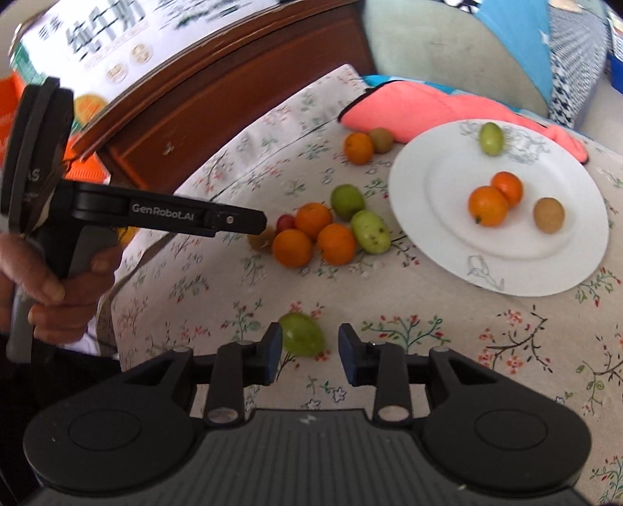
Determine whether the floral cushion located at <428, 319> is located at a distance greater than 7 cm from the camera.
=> yes
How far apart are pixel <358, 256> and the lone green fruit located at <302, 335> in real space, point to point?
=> 8 cm
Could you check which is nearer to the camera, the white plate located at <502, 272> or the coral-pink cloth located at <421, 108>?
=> the white plate
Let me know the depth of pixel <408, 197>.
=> 22 cm
